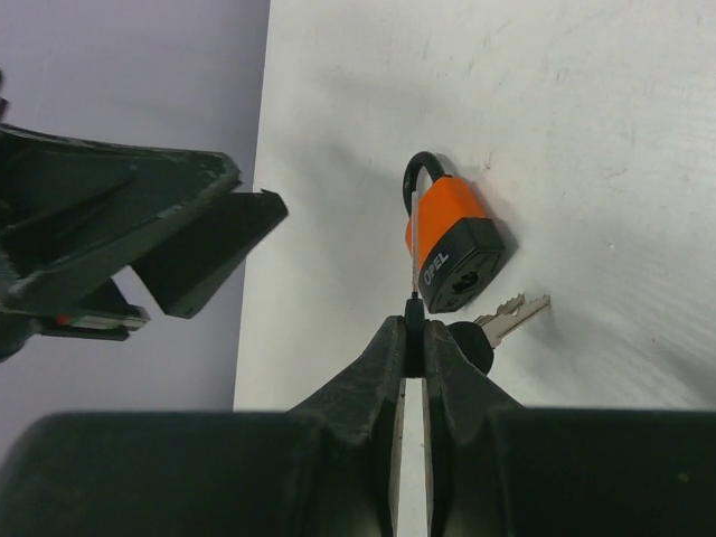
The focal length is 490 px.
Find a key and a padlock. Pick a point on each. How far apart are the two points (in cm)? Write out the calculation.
Key: pixel (478, 336), depth ≈ 16.6 cm
Padlock: pixel (461, 251), depth ≈ 18.4 cm
Difference across the image ≈ 3.0 cm
Depth difference = 18.4 - 16.6 = 1.8 cm
Straight-line distance = sqrt(difference across the image^2 + depth difference^2) = sqrt(3.0^2 + 1.8^2) = 3.5 cm
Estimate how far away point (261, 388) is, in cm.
45.2
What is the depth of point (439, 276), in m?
0.19
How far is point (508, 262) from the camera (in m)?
0.20
